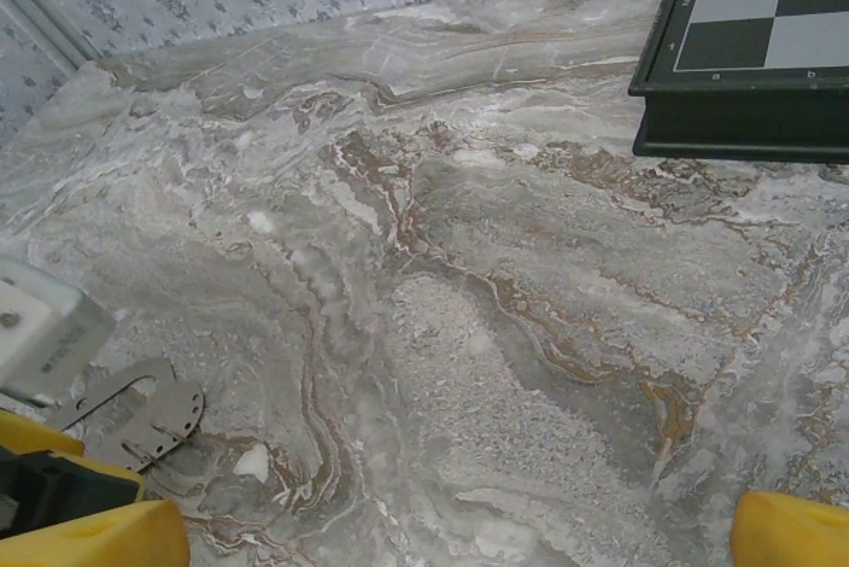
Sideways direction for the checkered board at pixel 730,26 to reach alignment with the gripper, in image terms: left.
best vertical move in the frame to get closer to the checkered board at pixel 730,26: up
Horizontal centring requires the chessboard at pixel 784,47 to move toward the left.
